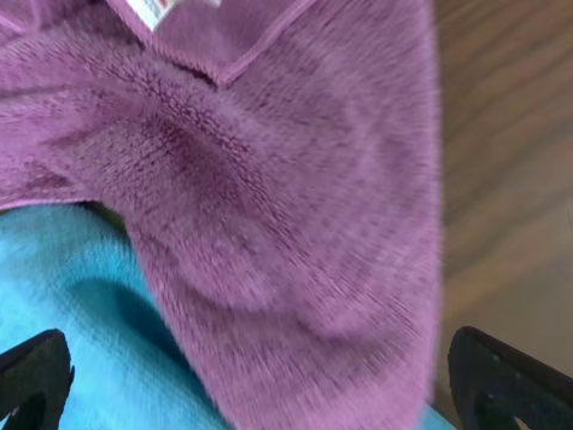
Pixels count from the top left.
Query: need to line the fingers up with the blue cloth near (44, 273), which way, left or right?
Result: It's left for the blue cloth near (44, 273).
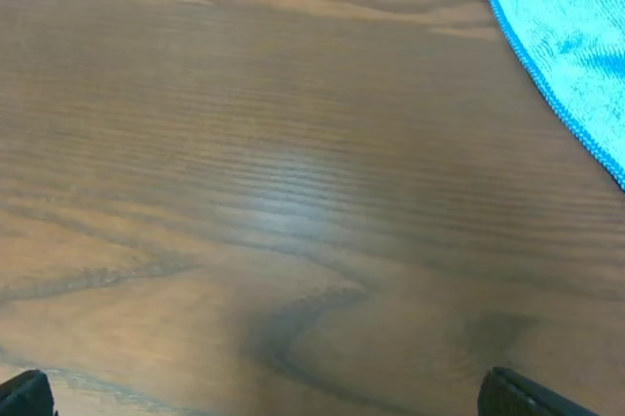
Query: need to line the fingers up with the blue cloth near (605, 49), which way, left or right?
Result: It's right for the blue cloth near (605, 49).
